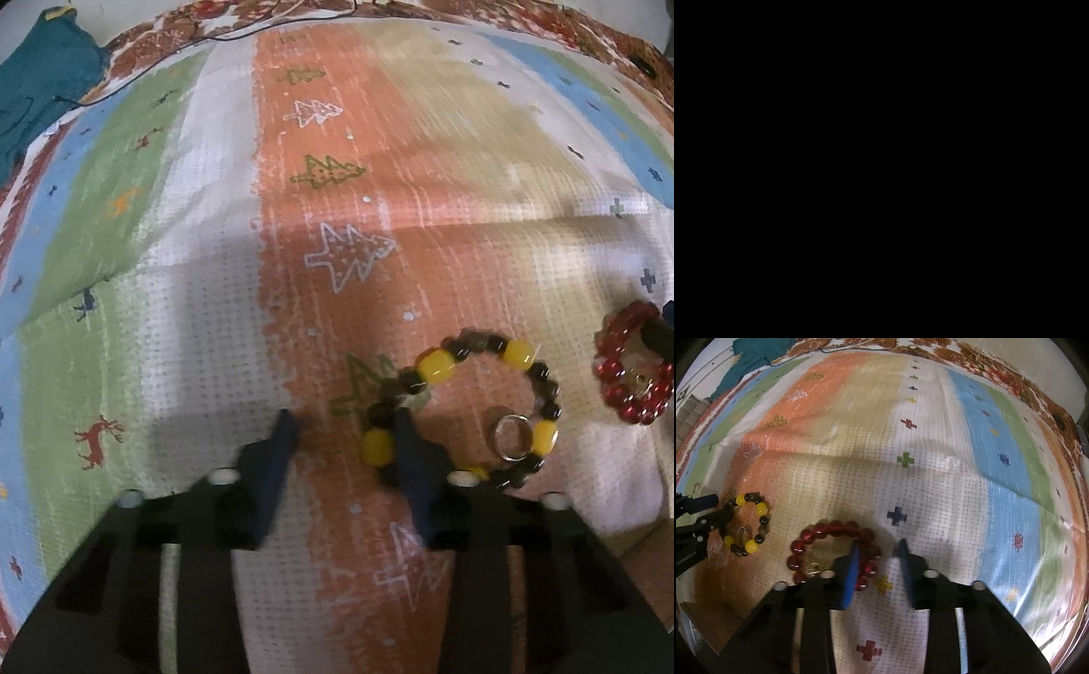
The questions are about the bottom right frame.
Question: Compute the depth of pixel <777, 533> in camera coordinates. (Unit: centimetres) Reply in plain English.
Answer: Looking through the camera, pixel <777, 533> is about 11.7 cm away.

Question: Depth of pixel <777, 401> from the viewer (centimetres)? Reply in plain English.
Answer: In this image, the depth of pixel <777, 401> is roughly 18.6 cm.

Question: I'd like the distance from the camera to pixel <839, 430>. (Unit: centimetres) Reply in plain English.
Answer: The depth of pixel <839, 430> is 15.8 cm.

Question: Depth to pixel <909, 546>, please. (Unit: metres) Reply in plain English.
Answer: The z-distance from the camera to pixel <909, 546> is 0.118 m.

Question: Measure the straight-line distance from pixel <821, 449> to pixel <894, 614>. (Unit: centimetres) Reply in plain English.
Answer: Pixel <821, 449> and pixel <894, 614> sit about 16.5 cm from each other.

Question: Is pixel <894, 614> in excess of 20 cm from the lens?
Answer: no

